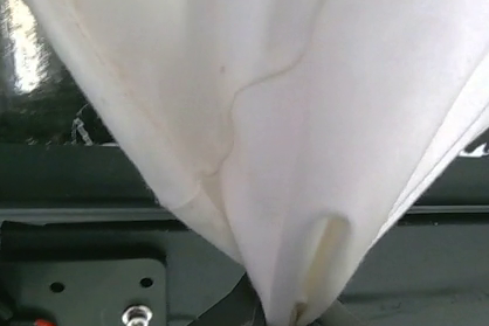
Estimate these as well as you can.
**Question:** Is the white cloth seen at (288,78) less than 0.17 metres away from the gripper tips or not?
**Answer:** Yep

